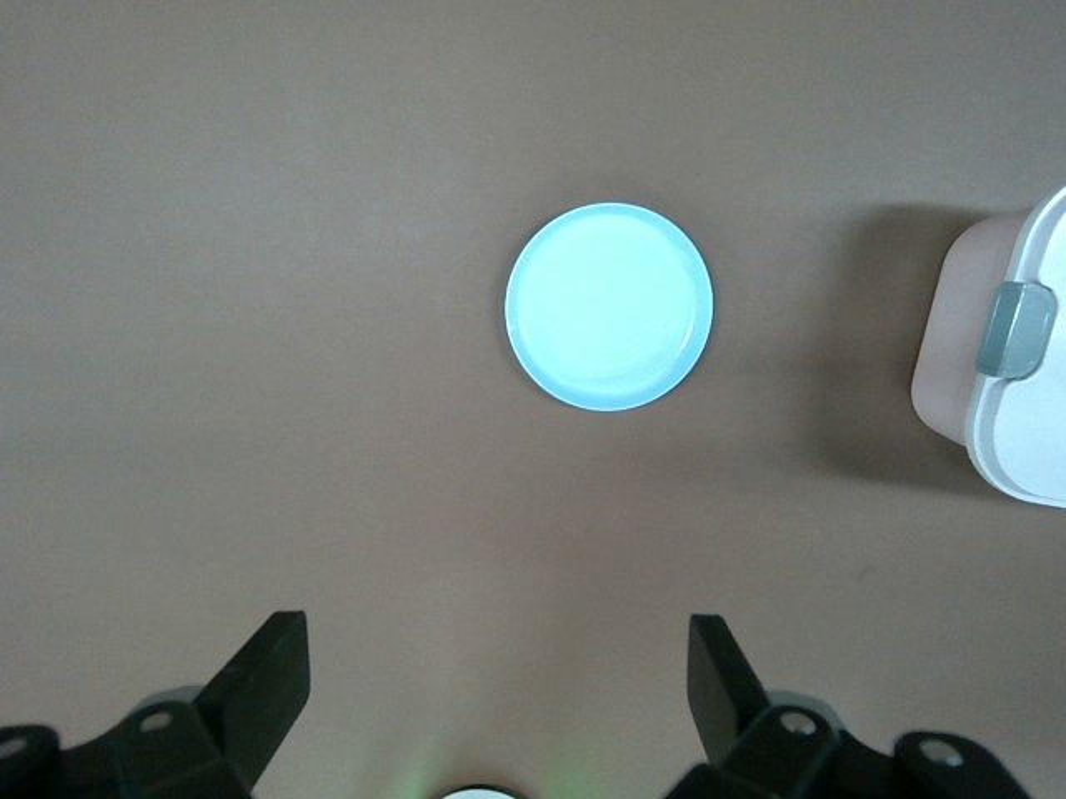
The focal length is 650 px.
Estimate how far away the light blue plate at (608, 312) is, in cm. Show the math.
Physical span ~ 18.5 cm
Edge pixels: (608, 203), (608, 410)
Span in the image = 410 - 203 = 207 px
Depth = focal length * physical span / span in the image = 650 * 18.5 / 207 = 58.1 cm
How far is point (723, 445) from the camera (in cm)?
62.0
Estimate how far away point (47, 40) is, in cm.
56.7
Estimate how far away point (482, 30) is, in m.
0.552
